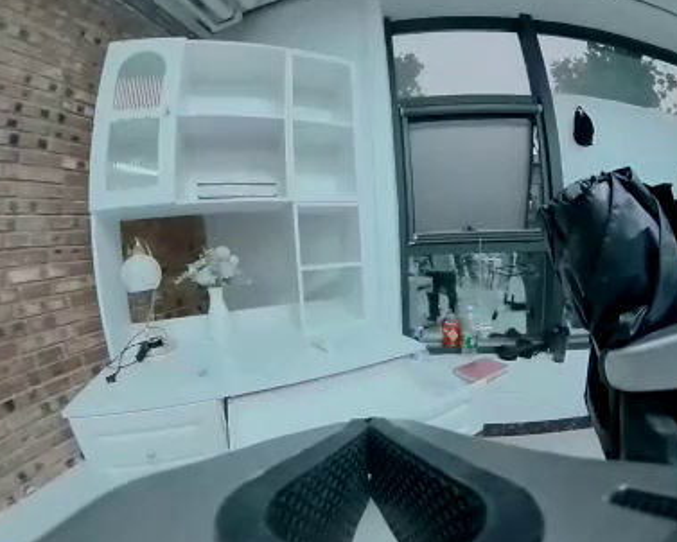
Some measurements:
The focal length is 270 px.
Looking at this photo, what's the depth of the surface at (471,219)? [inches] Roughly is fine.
59 in
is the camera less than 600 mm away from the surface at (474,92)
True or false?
False
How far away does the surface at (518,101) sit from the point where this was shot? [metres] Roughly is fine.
1.23 m
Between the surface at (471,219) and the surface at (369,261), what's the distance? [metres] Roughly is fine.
0.81 m
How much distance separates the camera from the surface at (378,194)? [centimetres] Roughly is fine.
123 cm
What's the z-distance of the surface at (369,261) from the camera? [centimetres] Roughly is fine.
114 cm
